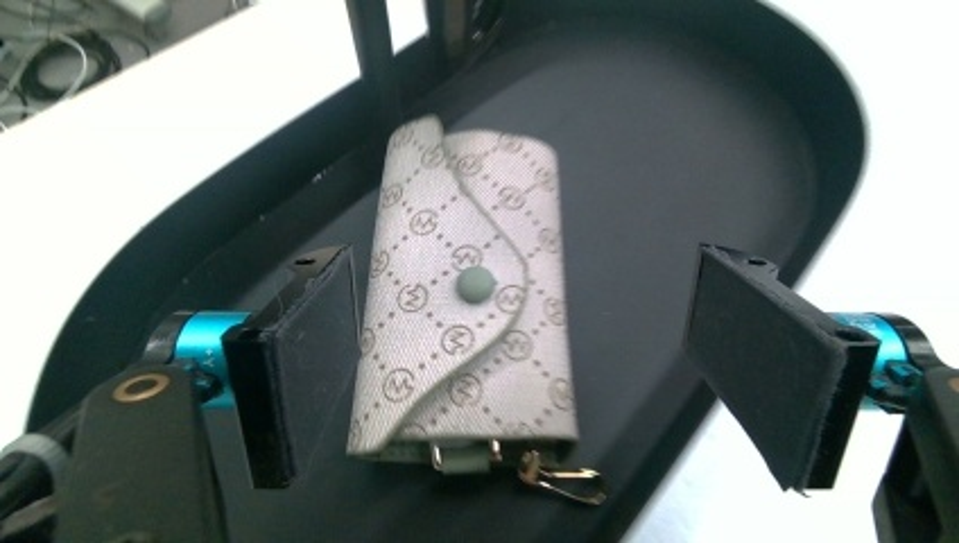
How wide is the beige monogram-patterned key pouch at (464, 388) from the gripper's point of view? A rough figure will do. Write numbers in words. Fifty-six millimetres
Give me a length estimate for the beige monogram-patterned key pouch at (464, 388). A rough figure will do. Write numbers in words. One hundred six millimetres
What's the depth of the beige monogram-patterned key pouch at (464, 388) in this frame? A rough figure will do. Write numbers in words. One hundred twenty-six millimetres
